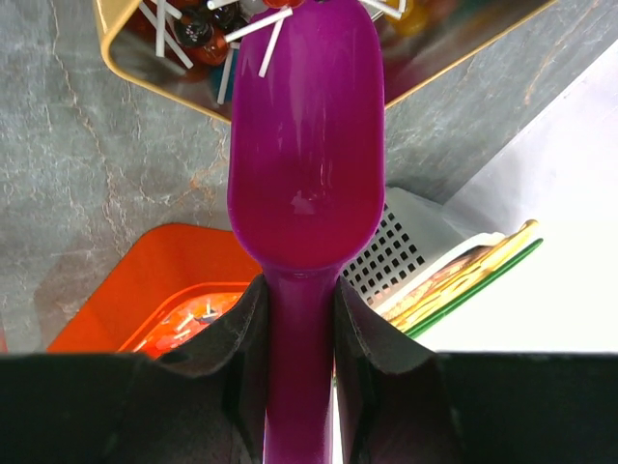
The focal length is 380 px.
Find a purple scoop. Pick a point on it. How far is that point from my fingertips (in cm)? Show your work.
Where the fingertips would meet: at (302, 285), depth ~ 14.9 cm
Purple scoop: at (305, 193), depth ~ 11.3 cm
Forward = object depth - fingertip depth = 11.3 - 14.9 = -3.6 cm
Right of the fingertips ~ 0.1 cm
Down from the fingertips ~ -3.2 cm
Distance = sqrt(forward**2 + right**2 + down**2) = sqrt((-3.6)**2 + 0.1**2 + (-3.2)**2) = 4.8 cm
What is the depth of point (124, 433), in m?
0.034
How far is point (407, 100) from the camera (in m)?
0.292
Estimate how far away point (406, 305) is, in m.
0.397
